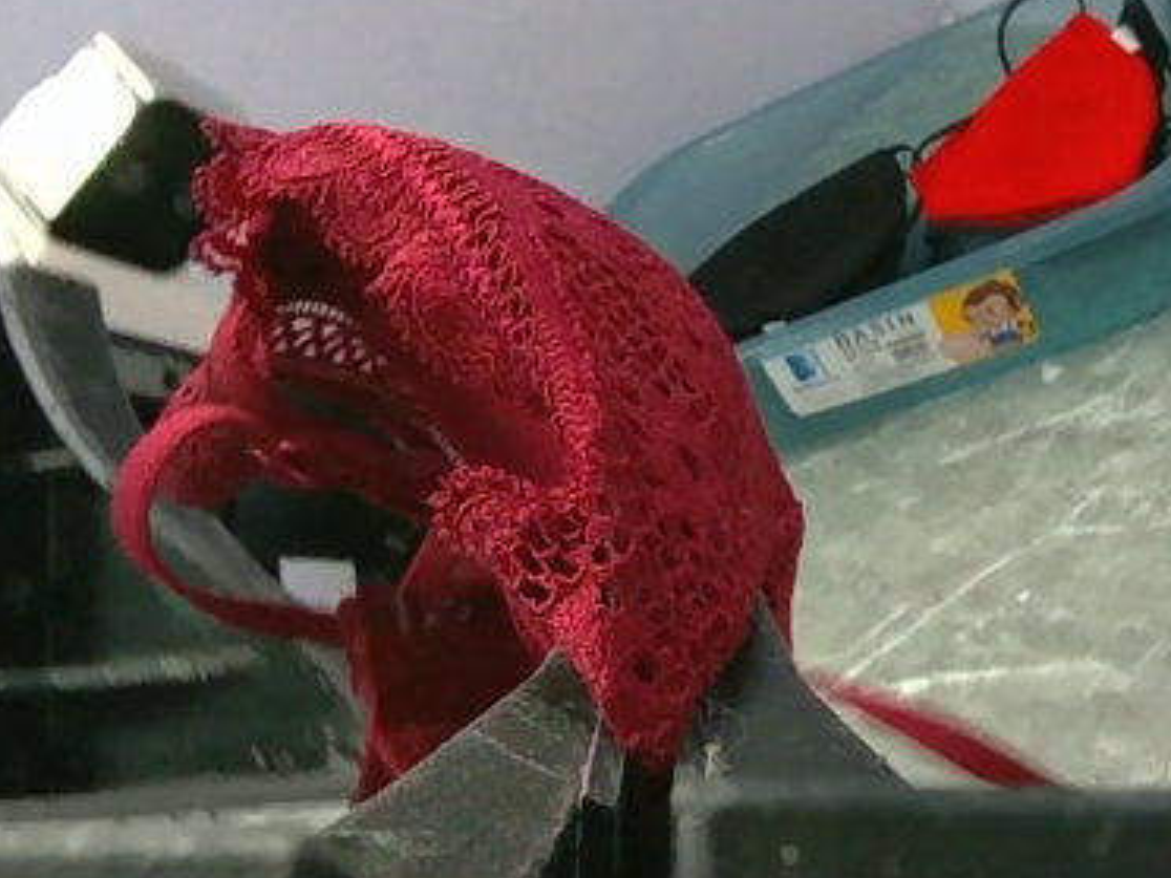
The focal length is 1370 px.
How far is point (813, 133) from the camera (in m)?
0.82
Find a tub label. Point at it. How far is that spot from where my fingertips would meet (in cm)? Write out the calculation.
Where the fingertips would meet: at (689, 600), depth ≈ 14.9 cm
Tub label: at (964, 325), depth ≈ 63.0 cm
Forward = object depth - fingertip depth = 63.0 - 14.9 = 48.1 cm
Right of the fingertips ≈ 10.8 cm
Down from the fingertips ≈ -6.6 cm
Total distance = √(forward² + right² + down²) = √(48.1² + 10.8² + (-6.6)²) = 49.7 cm
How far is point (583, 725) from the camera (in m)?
0.10
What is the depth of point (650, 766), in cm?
9.1
